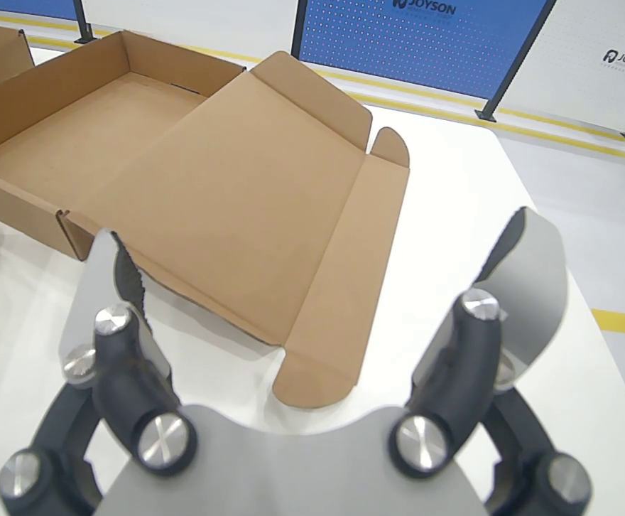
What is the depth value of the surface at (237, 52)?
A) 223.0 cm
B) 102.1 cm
A
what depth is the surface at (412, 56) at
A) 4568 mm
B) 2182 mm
B
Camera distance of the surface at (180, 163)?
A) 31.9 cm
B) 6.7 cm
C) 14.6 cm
A
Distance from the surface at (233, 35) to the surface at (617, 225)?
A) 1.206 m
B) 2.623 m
B
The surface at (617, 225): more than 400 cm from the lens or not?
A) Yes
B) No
B
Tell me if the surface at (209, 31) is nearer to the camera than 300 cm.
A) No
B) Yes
B
